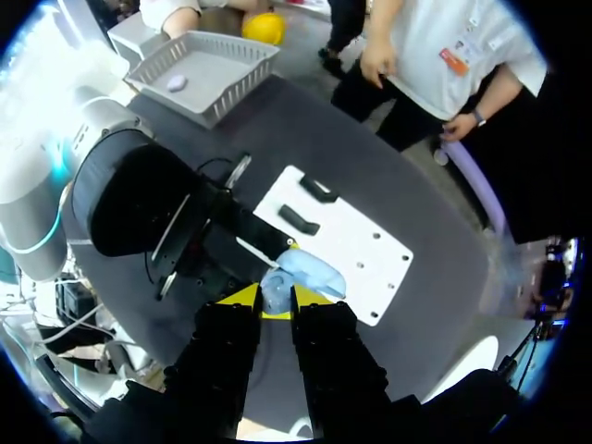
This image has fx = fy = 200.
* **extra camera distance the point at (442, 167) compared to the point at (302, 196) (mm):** 823
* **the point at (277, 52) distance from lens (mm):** 302
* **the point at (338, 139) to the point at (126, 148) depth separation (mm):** 287
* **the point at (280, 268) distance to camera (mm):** 114
